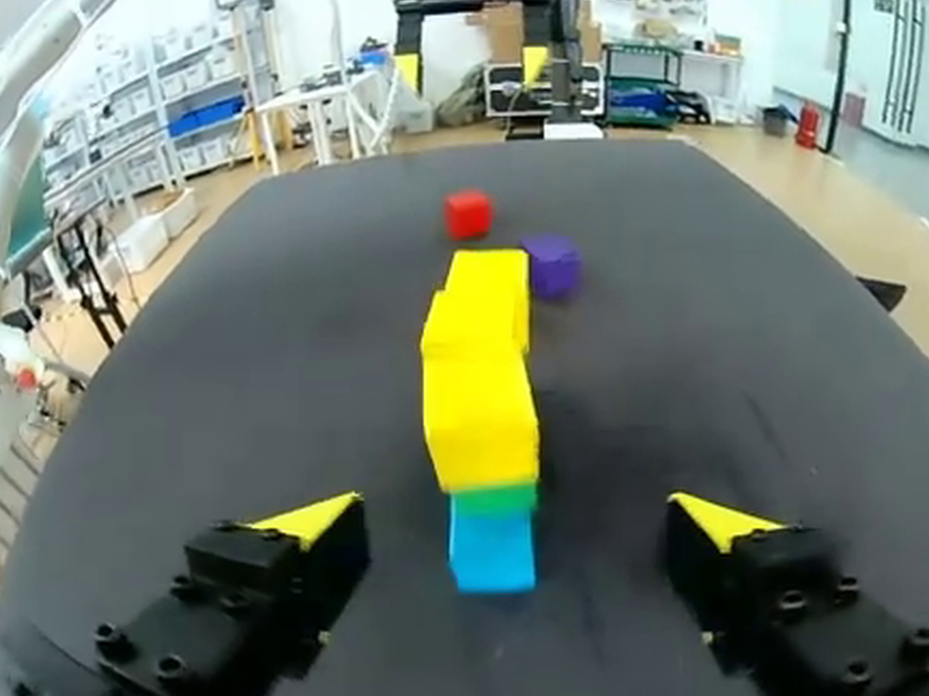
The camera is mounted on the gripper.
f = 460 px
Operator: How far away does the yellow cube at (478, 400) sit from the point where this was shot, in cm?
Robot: Roughly 13 centimeters from the viewpoint.
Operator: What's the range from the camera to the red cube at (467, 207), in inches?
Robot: 15 inches.
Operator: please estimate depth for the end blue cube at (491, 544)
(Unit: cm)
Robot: It's roughly 15 centimeters from the lens.
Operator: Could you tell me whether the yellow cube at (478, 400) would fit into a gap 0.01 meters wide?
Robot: No
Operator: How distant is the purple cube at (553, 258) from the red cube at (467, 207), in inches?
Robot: approx 5 inches
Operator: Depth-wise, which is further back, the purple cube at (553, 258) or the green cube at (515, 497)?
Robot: It would be the purple cube.
